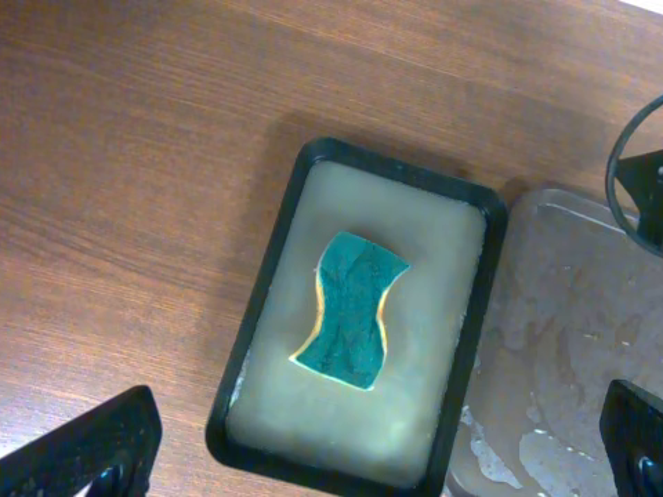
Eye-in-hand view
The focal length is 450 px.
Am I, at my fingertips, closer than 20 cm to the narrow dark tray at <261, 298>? No
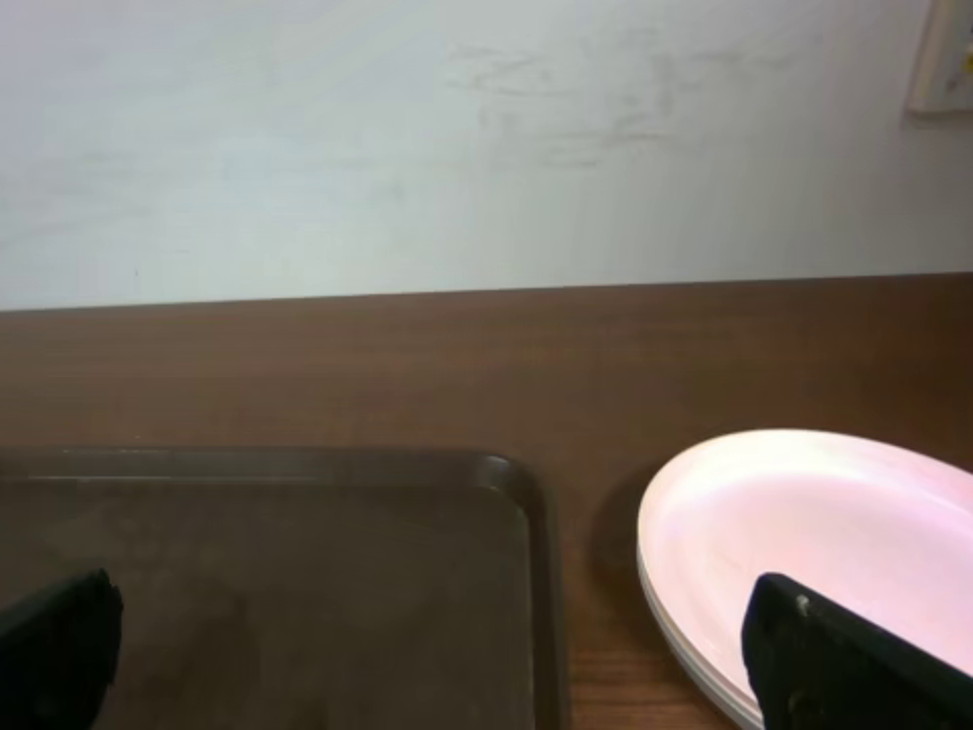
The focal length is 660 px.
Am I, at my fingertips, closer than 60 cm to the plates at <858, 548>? Yes
